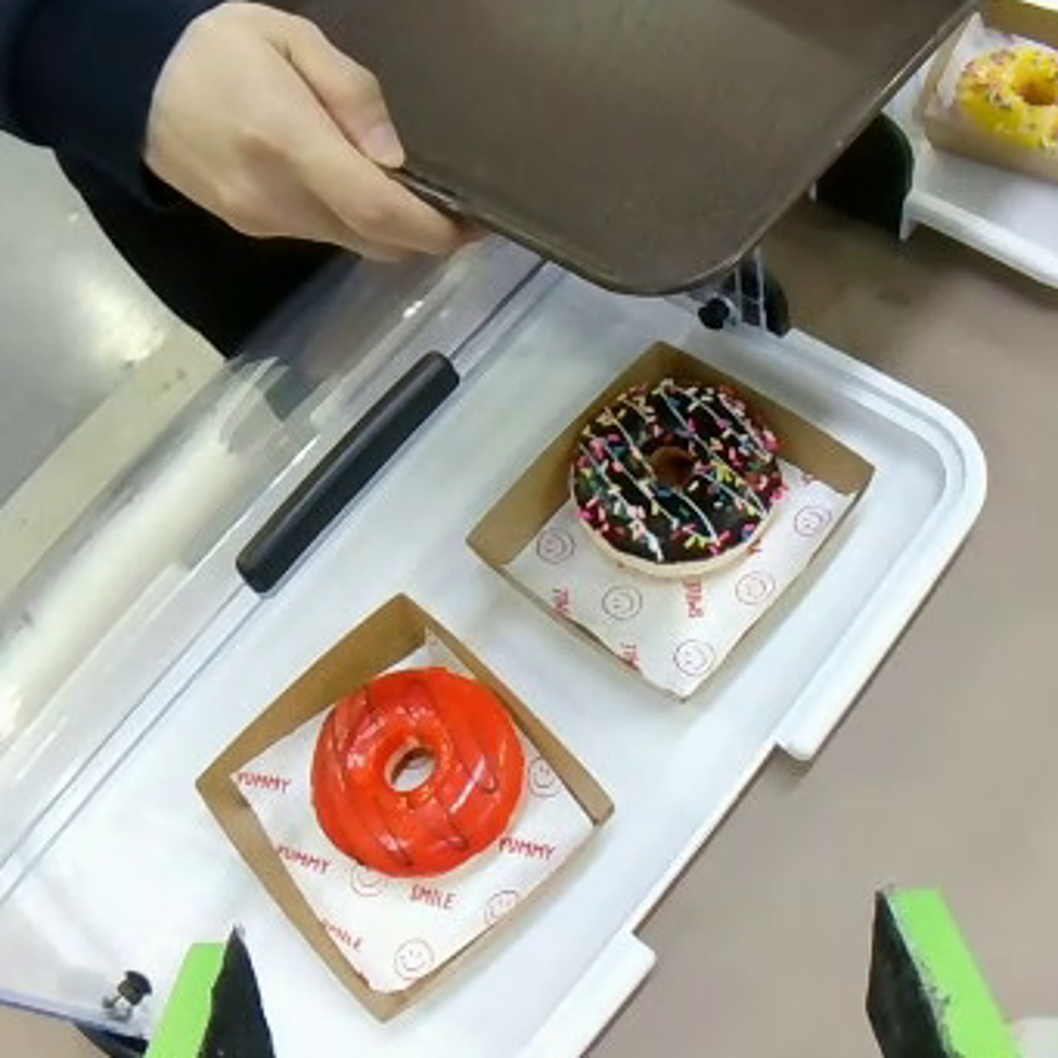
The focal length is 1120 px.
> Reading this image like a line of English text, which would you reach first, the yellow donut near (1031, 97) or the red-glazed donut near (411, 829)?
the red-glazed donut
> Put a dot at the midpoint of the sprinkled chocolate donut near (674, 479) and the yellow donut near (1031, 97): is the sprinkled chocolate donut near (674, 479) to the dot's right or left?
left
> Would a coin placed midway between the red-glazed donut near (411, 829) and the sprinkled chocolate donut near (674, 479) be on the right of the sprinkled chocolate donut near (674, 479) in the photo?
no
